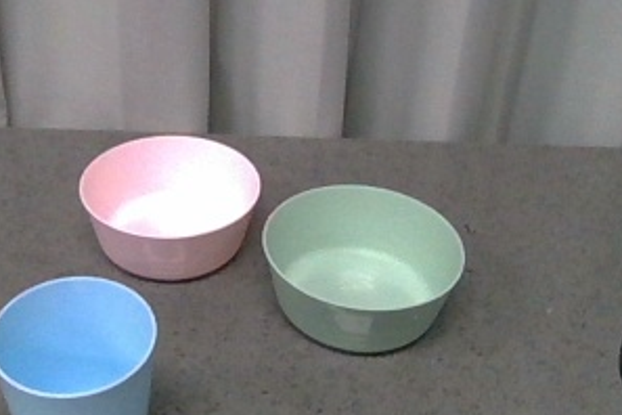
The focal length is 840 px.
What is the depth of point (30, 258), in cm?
56.0
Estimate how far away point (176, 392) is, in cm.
46.0
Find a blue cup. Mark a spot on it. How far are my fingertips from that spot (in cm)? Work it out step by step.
Where the fingertips would meet: at (259, 327), depth ~ 10.0 cm
Blue cup: at (74, 338), depth ~ 42.6 cm
Forward = object depth - fingertip depth = 42.6 - 10.0 = 32.6 cm
Right of the fingertips ~ -6.9 cm
Down from the fingertips ~ 7.9 cm
Distance = sqrt(forward**2 + right**2 + down**2) = sqrt(32.6**2 + (-6.9)**2 + 7.9**2) = 34.2 cm
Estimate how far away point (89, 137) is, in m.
0.701
